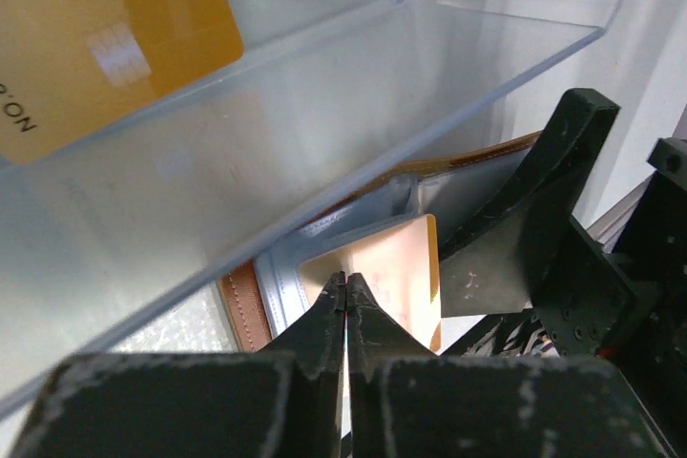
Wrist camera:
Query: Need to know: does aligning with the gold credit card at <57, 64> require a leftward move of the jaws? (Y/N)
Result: Y
